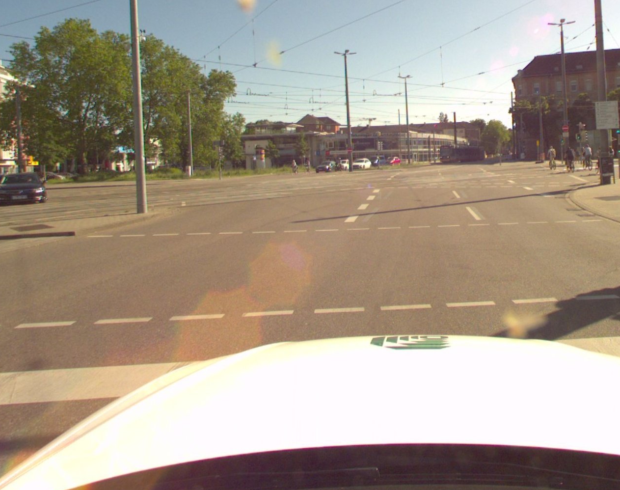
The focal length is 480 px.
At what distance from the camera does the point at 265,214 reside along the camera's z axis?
14.5 m

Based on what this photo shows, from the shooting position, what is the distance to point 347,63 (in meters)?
52.7

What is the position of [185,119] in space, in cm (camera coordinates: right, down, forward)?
(-1644, -1713, 6786)

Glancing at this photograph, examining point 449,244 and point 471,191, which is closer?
point 449,244

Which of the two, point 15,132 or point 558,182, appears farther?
point 15,132

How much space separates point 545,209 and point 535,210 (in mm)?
296

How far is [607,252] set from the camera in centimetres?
689

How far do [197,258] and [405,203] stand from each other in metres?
9.24

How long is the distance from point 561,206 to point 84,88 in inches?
2271

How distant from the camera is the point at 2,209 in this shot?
73.4 ft

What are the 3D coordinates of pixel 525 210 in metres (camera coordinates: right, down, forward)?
(6.11, -0.86, 12.62)

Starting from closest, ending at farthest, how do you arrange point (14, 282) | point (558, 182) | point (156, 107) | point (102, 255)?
point (14, 282) < point (102, 255) < point (558, 182) < point (156, 107)

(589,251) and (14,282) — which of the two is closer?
(589,251)

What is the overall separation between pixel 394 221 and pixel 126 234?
19.9 ft

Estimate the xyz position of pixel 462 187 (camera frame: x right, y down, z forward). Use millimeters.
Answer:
(7223, -2580, 21486)

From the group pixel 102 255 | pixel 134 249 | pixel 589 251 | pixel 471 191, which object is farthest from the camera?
pixel 471 191

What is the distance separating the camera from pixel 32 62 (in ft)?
210

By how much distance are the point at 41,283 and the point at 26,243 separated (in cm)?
422

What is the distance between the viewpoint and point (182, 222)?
43.4 feet

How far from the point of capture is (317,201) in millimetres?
17772

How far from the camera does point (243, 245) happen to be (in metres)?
9.42

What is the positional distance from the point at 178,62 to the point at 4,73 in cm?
2681

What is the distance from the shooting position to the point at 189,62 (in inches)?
3158
